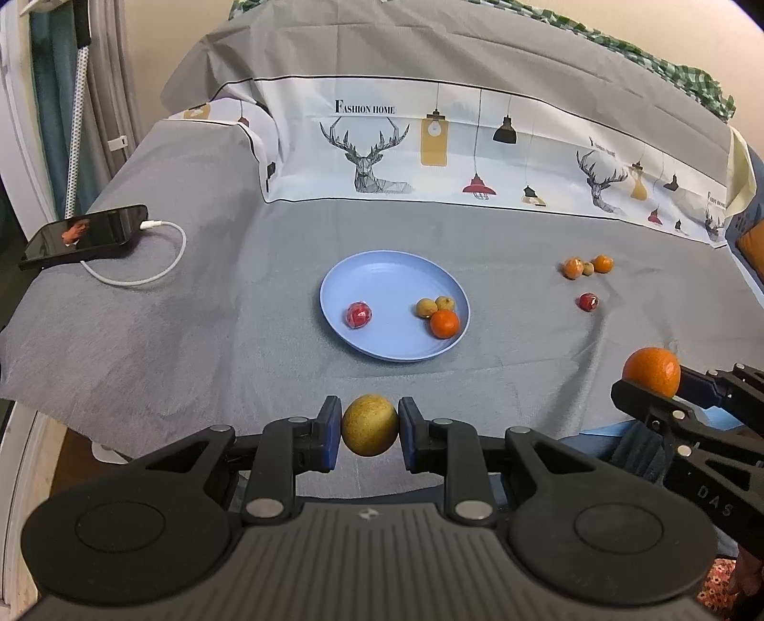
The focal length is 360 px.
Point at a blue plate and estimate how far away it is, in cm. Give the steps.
Pixel: (382, 277)
Edge pixels: (321, 284), (467, 328)
Size in pixels = √((467 − 321)² + (328 − 284)²) = 152 px
Real size ≈ 20.5 cm
Depth = focal length × real size ÷ size in pixels = 360 × 20.5 ÷ 152 = 48.6 cm
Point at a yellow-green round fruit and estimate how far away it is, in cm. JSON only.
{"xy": [369, 431], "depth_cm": 12.5}
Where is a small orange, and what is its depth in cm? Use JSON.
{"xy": [444, 323], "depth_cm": 45.4}
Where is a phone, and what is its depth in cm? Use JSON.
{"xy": [89, 236], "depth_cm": 27.5}
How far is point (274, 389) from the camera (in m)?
0.39
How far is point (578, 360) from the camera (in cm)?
44.9
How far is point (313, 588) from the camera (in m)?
0.04
